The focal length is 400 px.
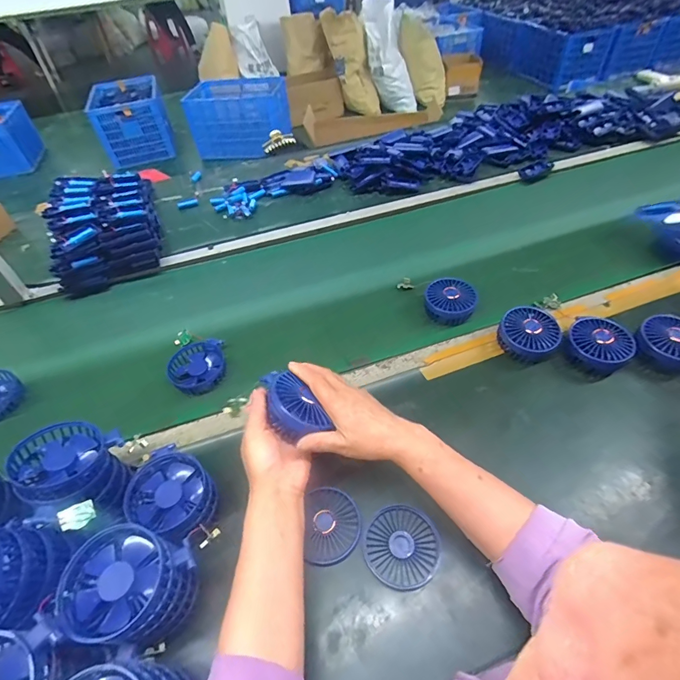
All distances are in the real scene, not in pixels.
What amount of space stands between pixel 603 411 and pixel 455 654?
14.65 inches

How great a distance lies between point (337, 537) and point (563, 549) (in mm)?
238

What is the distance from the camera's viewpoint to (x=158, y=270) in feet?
2.775

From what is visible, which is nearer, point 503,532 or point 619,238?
point 503,532

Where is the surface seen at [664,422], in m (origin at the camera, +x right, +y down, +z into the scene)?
(0.452, 0.115, 0.551)

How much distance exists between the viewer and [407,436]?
427mm

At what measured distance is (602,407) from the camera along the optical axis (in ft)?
1.855

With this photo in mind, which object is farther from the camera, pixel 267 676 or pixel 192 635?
pixel 192 635

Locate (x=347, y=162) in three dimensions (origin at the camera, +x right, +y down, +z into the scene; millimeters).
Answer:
(20, -456, 1016)

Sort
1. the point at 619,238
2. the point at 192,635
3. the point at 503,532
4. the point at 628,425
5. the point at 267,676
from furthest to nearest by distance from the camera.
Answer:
the point at 619,238
the point at 628,425
the point at 192,635
the point at 503,532
the point at 267,676

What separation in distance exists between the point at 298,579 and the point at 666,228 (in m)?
0.816

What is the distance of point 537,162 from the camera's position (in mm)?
999

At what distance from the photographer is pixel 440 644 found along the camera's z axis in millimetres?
413

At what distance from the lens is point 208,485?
46.5 cm

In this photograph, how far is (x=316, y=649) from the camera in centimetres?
42.1

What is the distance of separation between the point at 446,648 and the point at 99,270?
85.0 cm

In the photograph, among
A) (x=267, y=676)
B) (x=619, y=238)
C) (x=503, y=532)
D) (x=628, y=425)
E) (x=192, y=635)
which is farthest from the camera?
(x=619, y=238)

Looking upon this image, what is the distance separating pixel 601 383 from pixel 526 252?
0.574 meters

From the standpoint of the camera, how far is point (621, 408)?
563 millimetres

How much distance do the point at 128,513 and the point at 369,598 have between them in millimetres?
283

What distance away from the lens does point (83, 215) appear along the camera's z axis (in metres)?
0.808

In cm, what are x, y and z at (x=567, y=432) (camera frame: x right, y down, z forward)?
(31.6, 12.8, 54.8)
